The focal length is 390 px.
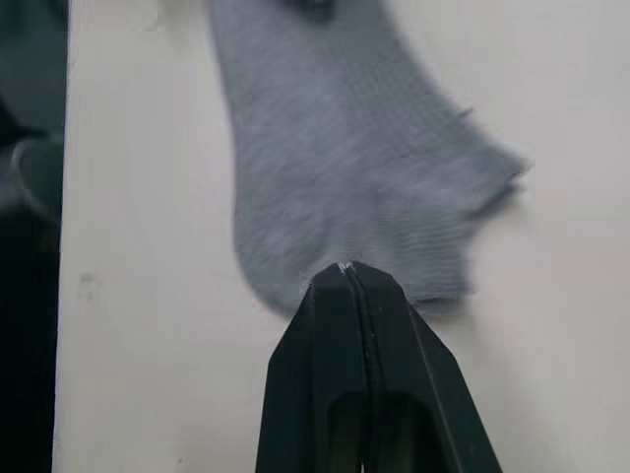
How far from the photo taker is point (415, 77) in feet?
0.569

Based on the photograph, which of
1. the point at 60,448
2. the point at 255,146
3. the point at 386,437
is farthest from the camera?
the point at 255,146

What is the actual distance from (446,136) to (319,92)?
0.058 meters

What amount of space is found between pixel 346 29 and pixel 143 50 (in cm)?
10.3

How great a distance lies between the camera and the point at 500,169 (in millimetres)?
145

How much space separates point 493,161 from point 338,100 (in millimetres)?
69

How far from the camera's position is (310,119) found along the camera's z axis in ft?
0.537

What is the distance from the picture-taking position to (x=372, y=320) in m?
0.066

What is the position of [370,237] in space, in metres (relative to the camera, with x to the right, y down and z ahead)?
(0.018, 0.001, 0.126)

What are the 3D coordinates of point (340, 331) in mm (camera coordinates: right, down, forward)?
(4, 16, 65)

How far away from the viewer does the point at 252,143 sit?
162 millimetres

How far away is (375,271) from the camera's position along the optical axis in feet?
0.285

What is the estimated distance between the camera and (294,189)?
14.7cm

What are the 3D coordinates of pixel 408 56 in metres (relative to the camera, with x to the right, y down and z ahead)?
(0.044, -0.084, 0.180)

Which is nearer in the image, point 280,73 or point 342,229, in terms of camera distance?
point 342,229

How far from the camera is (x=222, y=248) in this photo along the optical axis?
0.147m

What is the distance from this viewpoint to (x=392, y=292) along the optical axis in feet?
0.246

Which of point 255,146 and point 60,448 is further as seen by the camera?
point 255,146

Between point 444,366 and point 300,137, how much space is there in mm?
117

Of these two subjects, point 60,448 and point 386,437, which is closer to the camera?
point 386,437

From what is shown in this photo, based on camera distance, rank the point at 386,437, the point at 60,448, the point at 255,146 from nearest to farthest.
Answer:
the point at 386,437 < the point at 60,448 < the point at 255,146

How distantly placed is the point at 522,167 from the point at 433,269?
0.067m

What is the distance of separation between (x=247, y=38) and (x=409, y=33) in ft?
0.258
